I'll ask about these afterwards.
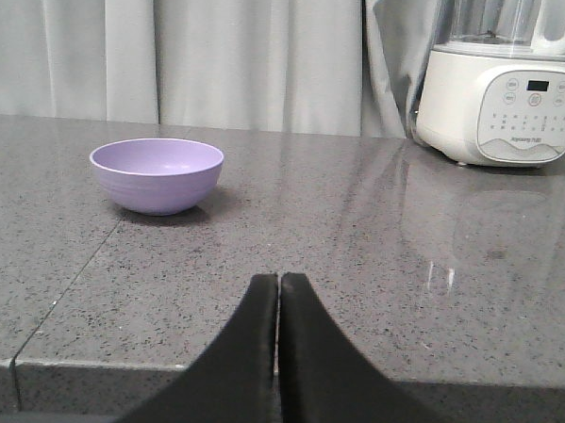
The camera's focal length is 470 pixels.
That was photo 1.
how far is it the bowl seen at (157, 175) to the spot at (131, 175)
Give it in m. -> They're about 0.02 metres apart.
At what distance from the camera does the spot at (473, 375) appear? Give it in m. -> Maybe 0.30 metres.
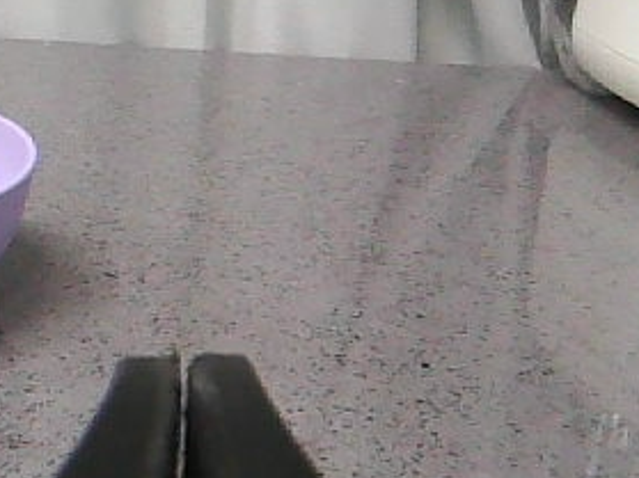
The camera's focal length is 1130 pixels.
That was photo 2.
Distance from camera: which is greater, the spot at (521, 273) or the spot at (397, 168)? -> The spot at (397, 168), I'd say.
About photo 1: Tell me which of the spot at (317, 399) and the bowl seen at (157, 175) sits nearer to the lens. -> The spot at (317, 399), by the look of it.
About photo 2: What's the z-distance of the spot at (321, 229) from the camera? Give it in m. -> 0.51 metres or so.
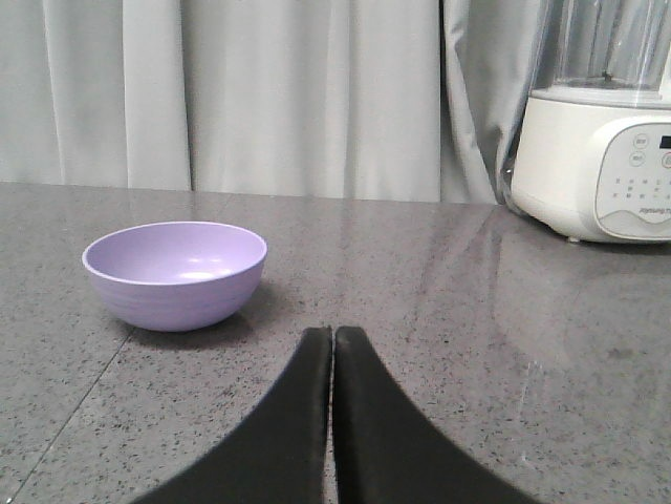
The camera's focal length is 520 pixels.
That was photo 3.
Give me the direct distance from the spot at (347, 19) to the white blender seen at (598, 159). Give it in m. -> approx 0.39 metres
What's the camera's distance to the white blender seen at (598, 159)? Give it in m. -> It's about 0.57 metres away.
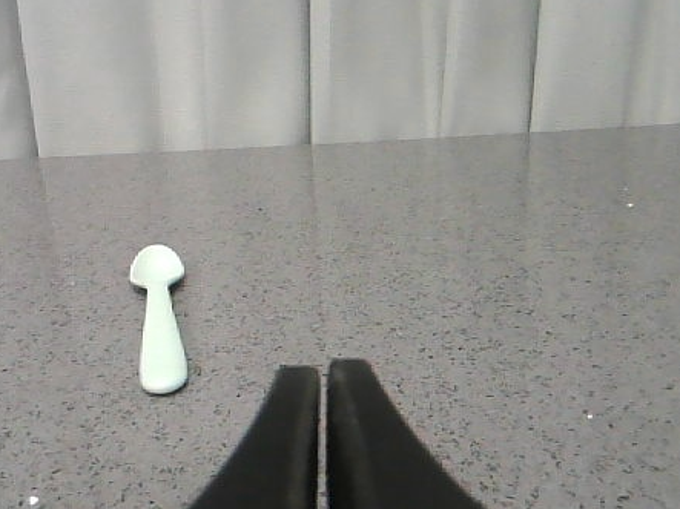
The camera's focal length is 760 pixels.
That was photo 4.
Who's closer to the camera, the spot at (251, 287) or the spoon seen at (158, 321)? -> The closer one is the spoon seen at (158, 321).
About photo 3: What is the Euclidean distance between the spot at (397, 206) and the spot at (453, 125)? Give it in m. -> Roughly 0.14 metres in a straight line.
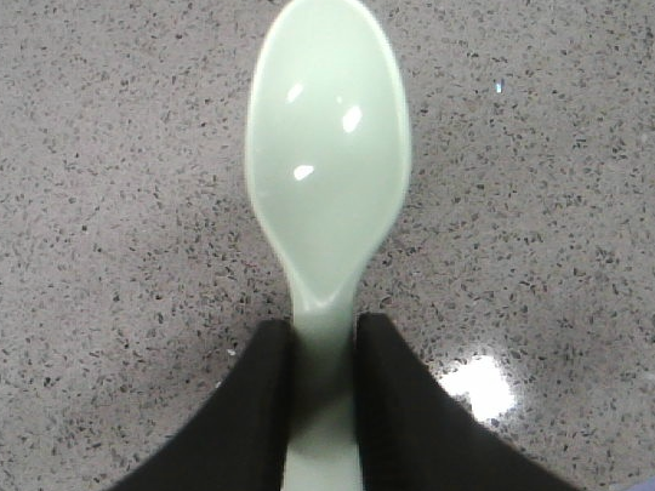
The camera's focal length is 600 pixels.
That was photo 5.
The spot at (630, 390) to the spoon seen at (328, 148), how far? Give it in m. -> Best guess: 0.18 metres.
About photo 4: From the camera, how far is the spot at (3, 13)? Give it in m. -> 0.70 metres or so.
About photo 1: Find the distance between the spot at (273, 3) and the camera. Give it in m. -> That's 0.81 metres.
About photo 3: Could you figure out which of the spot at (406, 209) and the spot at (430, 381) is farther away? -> The spot at (406, 209) is further away.
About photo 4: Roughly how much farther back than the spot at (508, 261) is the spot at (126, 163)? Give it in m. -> That's about 0.23 metres.
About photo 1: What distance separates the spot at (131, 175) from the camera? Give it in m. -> The spot at (131, 175) sits about 0.43 metres away.
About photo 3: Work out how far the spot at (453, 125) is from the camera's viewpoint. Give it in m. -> It's about 0.77 metres away.
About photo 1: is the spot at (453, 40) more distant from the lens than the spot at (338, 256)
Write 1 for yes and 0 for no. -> 1
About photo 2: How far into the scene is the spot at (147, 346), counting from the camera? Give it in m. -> It's 0.40 metres away.
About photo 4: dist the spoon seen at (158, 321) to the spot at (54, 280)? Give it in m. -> Straight line: 0.12 metres.
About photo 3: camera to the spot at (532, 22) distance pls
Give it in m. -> That's 0.73 metres.
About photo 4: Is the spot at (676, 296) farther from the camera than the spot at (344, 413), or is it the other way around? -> The spot at (676, 296) lies farther out.
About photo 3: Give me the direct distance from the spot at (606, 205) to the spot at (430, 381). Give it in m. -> Close to 0.36 metres.
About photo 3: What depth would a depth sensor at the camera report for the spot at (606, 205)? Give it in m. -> Somewhere near 0.58 metres.
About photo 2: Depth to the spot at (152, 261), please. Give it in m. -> I'd estimate 0.46 metres.
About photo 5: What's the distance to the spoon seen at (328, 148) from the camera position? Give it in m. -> Close to 0.11 metres.
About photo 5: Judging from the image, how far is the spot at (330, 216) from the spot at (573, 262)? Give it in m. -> approx 0.16 metres
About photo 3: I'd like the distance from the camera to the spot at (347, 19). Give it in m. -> The spot at (347, 19) sits about 0.74 metres away.
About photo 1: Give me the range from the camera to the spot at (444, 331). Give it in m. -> Depth: 0.34 metres.
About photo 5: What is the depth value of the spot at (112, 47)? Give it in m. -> Maybe 0.27 metres.
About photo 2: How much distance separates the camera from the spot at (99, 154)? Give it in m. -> Approximately 0.57 metres.
